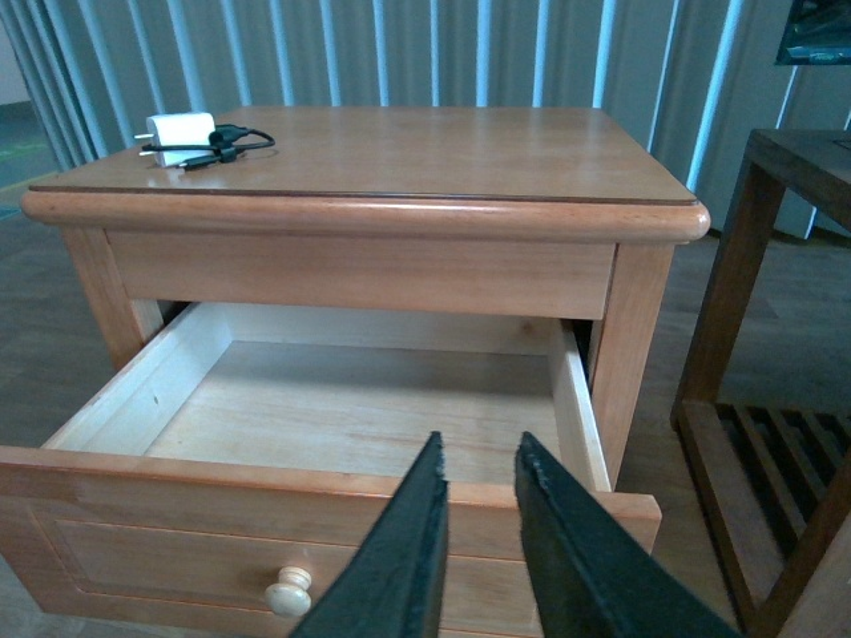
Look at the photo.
If the photo were rotated 360 degrees, which side would the drawer at <249, 445> end up on, right or left?
A) left B) right
A
Laying a cloth over one half of the frame, left or right, which half leaves the part of the drawer at <249, 445> covered?
A) left B) right
A
